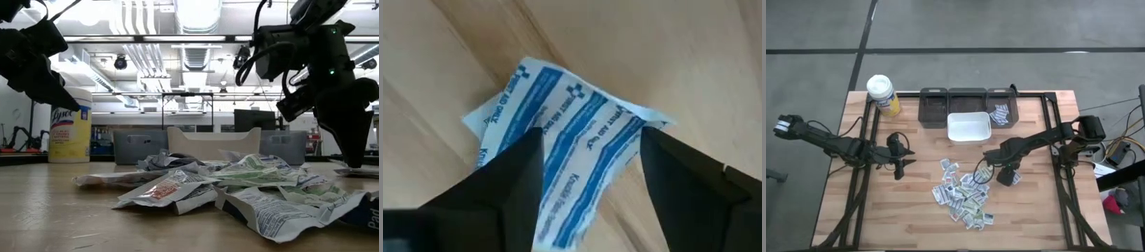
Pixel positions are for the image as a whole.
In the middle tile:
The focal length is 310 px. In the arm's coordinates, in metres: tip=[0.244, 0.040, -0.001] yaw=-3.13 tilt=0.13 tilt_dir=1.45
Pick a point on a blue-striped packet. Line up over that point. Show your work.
Blue-striped packet: pixel (563, 145)
Spot straight below the gripper: (598, 140)
Gap right in the picture ≈ -0.012 m
Gap up in the picture ≈ -0.002 m
Picture right, in the arm's axes = (cos(yaw), sin(yaw)) = (cos(-3.13), sin(-3.13)) = (-1.000, -0.012)
Picture up, in the arm's axes = (-sin(yaw), cos(yaw)) = (0.012, -1.000)
Move = gap right * picture right + gap up * picture up = -0.012 * (-1.000, -0.012) + (-0.002) * (0.012, -1.000) = (0.012, 0.002) m
Target = tip + move = (0.244, 0.040) + (0.012, 0.002) = (0.256, 0.042) m
Length of the move = sqrt(0.012^2 + 0.002^2) = 0.012 m
Lined up before moving (within 0.02 m)? 0.012 < 0.02, so yes
